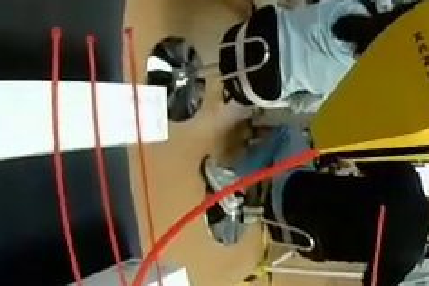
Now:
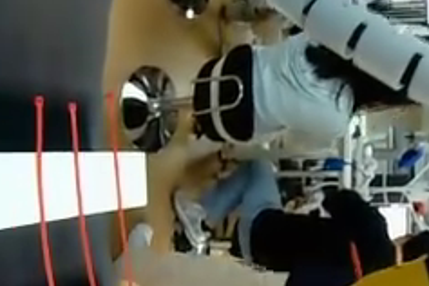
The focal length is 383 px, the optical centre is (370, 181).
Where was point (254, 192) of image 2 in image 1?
[285, 154]
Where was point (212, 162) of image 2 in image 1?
[242, 130]
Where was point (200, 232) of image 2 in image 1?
[232, 199]
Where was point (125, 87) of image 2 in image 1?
[150, 60]
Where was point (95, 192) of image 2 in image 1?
[111, 123]
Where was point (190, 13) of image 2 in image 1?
out of view
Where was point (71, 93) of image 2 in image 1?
[89, 32]
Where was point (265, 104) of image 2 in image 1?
[291, 64]
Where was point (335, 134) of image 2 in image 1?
hidden
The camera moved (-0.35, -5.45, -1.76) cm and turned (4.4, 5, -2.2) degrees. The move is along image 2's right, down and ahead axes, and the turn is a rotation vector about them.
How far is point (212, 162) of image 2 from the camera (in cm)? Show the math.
In image 1: (242, 130)
Lens distortion: too large to triangulate
Depth by eye ≈ 196.3 cm
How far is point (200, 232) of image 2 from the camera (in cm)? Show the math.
In image 1: (232, 199)
Lens distortion: too large to triangulate
Depth by eye ≈ 160.3 cm
